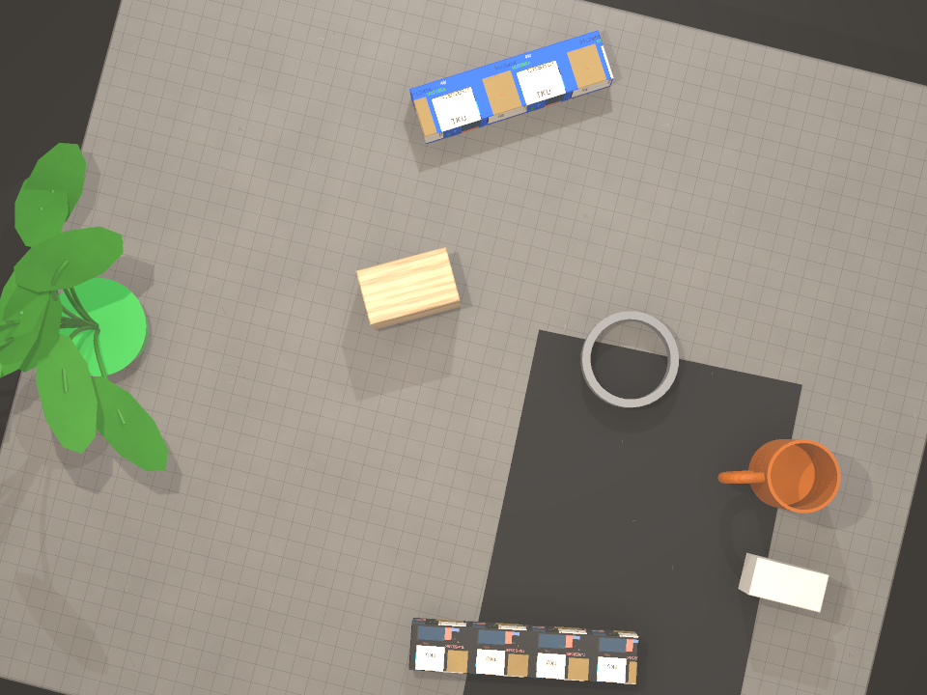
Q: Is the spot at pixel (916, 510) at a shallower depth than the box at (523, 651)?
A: nope
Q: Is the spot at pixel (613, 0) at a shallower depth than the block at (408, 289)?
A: nope
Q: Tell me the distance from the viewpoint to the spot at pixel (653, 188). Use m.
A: 1.54 m
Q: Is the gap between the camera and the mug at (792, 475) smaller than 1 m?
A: nope
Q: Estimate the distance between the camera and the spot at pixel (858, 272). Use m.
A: 1.54 m
